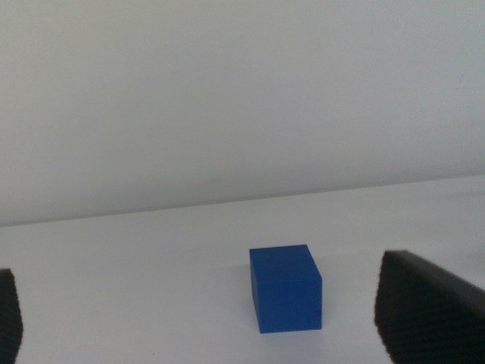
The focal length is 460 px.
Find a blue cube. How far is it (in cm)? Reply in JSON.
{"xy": [286, 288], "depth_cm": 35.3}
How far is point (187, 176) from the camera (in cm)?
63.3
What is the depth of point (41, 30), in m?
0.550
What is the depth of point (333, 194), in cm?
58.8
